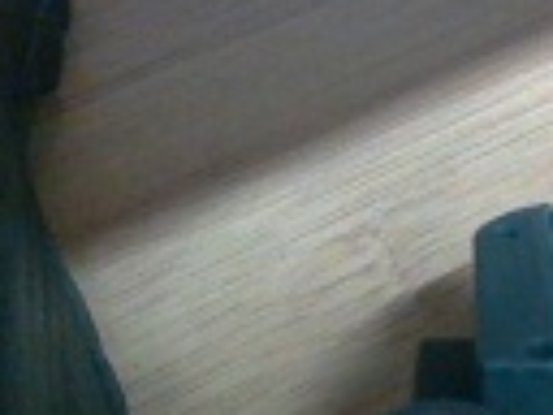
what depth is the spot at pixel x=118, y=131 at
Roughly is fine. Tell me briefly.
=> I'd say 15 centimeters.
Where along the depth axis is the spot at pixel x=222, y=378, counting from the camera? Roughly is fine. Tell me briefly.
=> Roughly 12 centimeters from the viewpoint.
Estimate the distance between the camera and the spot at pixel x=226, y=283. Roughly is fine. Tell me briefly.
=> About 13 centimeters from the camera.
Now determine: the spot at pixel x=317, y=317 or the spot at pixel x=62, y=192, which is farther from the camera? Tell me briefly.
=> The spot at pixel x=62, y=192 is the more distant one.
